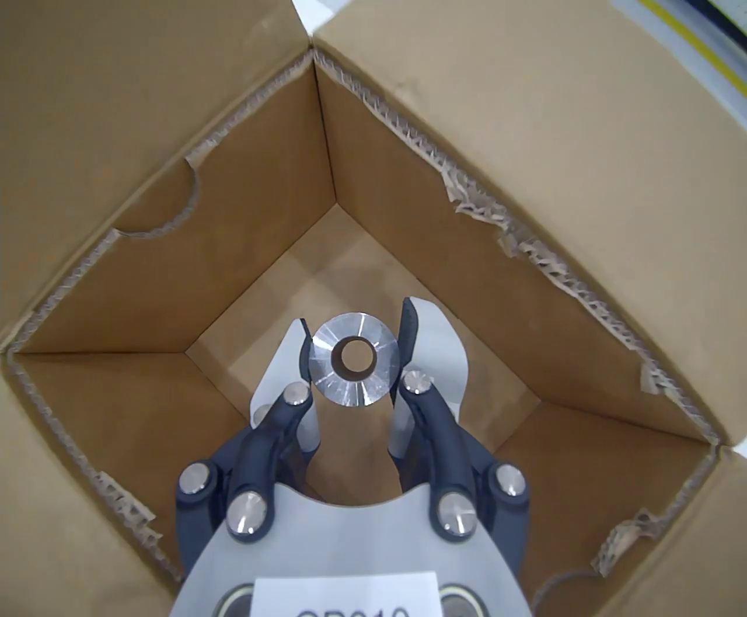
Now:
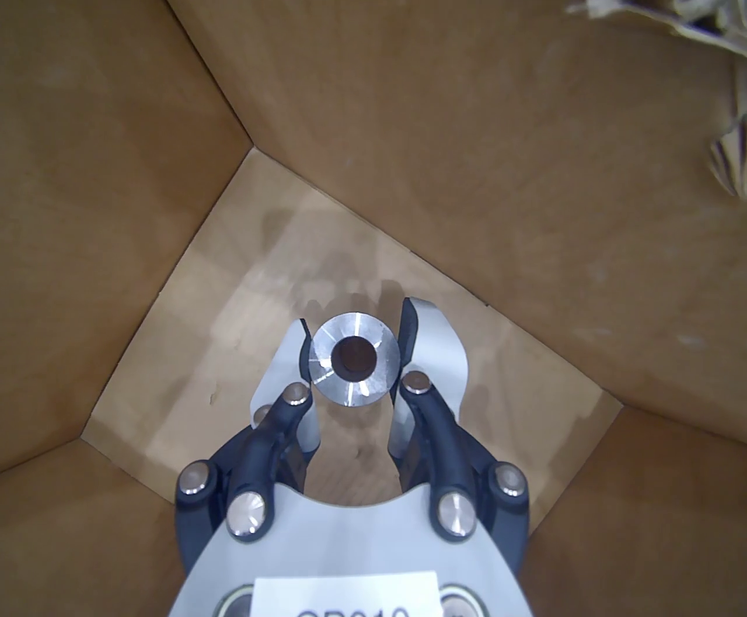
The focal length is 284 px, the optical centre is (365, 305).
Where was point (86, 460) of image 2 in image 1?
[189, 365]
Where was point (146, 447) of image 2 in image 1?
[228, 366]
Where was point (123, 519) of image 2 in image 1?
[209, 403]
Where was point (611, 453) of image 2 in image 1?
[523, 429]
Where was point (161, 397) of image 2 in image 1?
[247, 337]
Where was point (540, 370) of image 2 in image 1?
[483, 366]
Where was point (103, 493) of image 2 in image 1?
[199, 385]
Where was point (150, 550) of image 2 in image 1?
[223, 424]
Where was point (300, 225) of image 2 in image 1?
[353, 252]
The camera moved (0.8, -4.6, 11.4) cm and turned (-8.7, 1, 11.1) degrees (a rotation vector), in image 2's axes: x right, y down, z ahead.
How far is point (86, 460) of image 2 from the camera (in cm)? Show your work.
Match in image 1: (189, 365)
Lens distortion: too large to triangulate
Depth ≈ 16.5 cm
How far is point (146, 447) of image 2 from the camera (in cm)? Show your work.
Match in image 1: (228, 366)
Lens distortion: small
Without the rotation = (228, 366) rotated by (8.7, -1, -11.1) degrees = (236, 348)
Disparity in y = 348 − 447 = -99 px
Pixels from centre = 348 − 305 = 43 px
Depth = (focal length × move down − pixels from centre × move ahead) / disparity = (284 × (-4.6) − 43 × 11.4) / (-99) = (-1306.4 − 490.2) / (-99) = -1796.6 / (-99) = 18.1 cm
